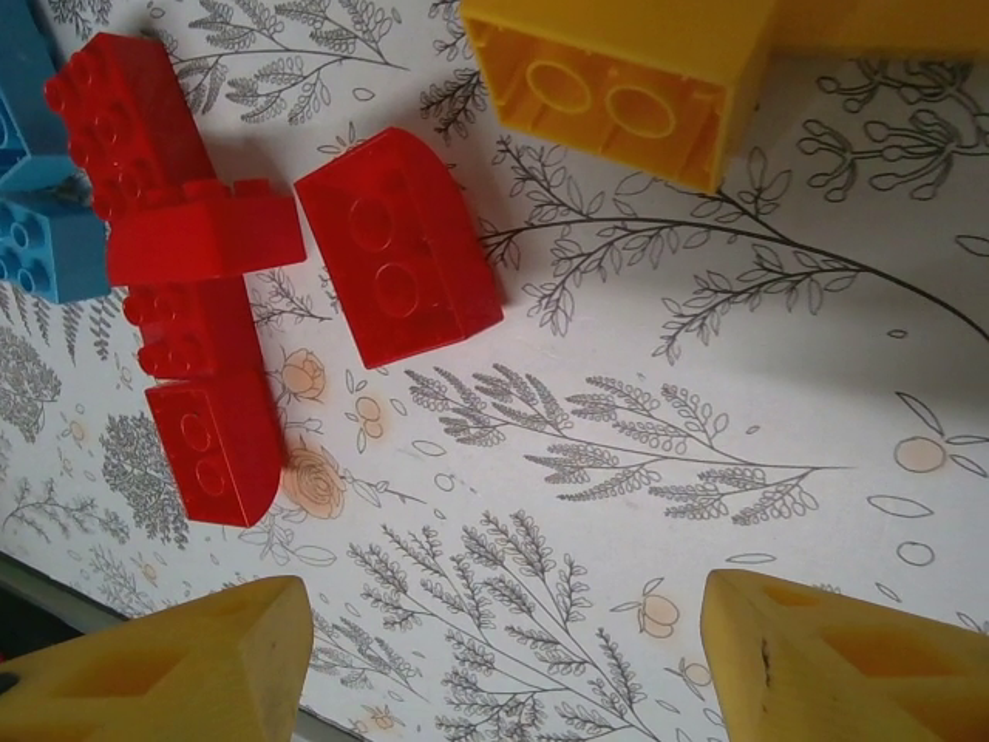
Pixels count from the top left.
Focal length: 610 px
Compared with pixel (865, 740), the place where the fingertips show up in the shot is higher.
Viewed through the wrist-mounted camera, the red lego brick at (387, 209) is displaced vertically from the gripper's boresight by 0.047 meters up.
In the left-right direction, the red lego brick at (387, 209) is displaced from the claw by 0.026 meters to the left.
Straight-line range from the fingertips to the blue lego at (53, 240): 0.204 meters.
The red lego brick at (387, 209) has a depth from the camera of 0.135 meters.
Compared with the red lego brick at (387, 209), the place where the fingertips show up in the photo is lower.
